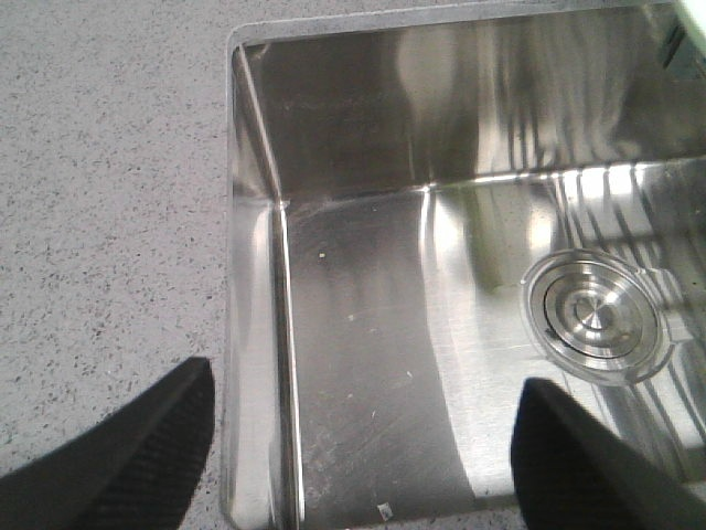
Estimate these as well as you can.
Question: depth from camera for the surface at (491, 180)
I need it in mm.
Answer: 581 mm

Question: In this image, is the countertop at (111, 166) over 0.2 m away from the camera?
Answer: yes

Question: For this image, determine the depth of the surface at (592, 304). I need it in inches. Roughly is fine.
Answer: 20 in

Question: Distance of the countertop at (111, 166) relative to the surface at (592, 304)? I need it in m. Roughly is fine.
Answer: 0.43 m

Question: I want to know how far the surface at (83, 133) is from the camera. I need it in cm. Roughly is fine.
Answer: 35 cm

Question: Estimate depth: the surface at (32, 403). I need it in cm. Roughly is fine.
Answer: 25 cm

